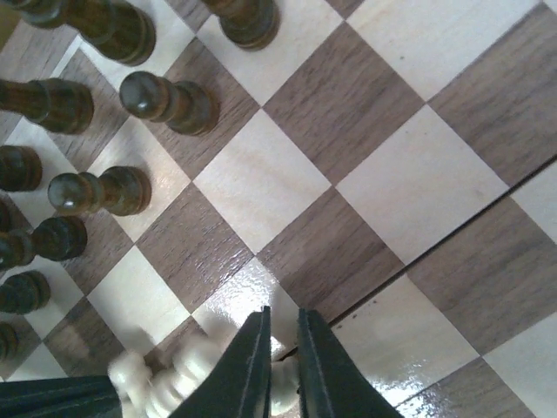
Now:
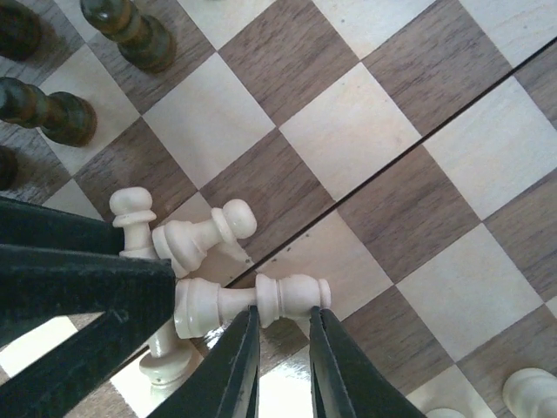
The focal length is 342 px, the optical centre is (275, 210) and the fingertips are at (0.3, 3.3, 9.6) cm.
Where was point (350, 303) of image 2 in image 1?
[428, 374]
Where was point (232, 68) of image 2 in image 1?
[280, 124]
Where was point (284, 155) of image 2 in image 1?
[343, 216]
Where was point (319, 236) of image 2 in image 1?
[388, 302]
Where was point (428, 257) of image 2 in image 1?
[524, 326]
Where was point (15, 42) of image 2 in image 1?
[70, 121]
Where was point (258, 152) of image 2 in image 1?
[315, 214]
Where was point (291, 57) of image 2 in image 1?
[344, 106]
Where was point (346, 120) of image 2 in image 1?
[414, 173]
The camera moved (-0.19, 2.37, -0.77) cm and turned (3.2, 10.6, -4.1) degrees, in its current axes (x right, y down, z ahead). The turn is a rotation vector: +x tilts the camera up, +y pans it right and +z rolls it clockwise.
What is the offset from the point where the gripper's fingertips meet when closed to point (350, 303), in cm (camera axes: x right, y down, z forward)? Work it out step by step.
Same point in image 1: (428, 374)
Lens distortion: small
Corrected for the turn = (428, 374) rotated by (-3.2, -10.6, 4.1) degrees = (348, 396)
Parallax in y = 396 - 303 = 93 px
Pixels from centre = 396 - 210 = 186 px
Depth = (focal length × move down - pixels from centre × move ahead) / parallax = (342 × 2.37 - 186 × (-0.77)) / 93 = (810.54 - (-143.22)) / 93 = 953.76 / 93 = 10.3 cm
Right of the camera = (x - centre x) × depth / focal length = (350 - 275) × 10.3 / 342 = 2.3 cm
Down from the camera = (y - centre y) × depth / focal length = (303 - 210) × 10.3 / 342 = 2.8 cm
From the fingertips = (right, down, depth) - fingertips = (2.3, 2.8, 10.3) - (0.3, 3.3, 9.6) = (2.0, -0.5, 0.7) cm
Is that point where the fingertips would close? maybe
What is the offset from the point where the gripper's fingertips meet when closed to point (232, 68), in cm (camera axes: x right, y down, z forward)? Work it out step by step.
Same point in image 1: (280, 124)
Lens distortion: small
Corrected for the turn = (280, 124) rotated by (-3.2, -10.6, 4.1) degrees = (222, 141)
Parallax in y = 141 - 68 = 73 px
Pixels from centre = 141 - 210 = -69 px
Depth = (focal length × move down - pixels from centre × move ahead) / parallax = (342 × 2.37 - (-69) × (-0.77)) / 73 = (810.54 - 53.13) / 73 = 757.41 / 73 = 10.4 cm
Right of the camera = (x - centre x) × depth / focal length = (232 - 275) × 10.4 / 342 = -1.3 cm
Down from the camera = (y - centre y) × depth / focal length = (68 - 210) × 10.4 / 342 = -4.3 cm
From the fingertips = (right, down, depth) - fingertips = (-1.3, -4.3, 10.4) - (0.3, 3.3, 9.6) = (-1.6, -7.6, 0.8) cm
Is that point where the fingertips would close? no
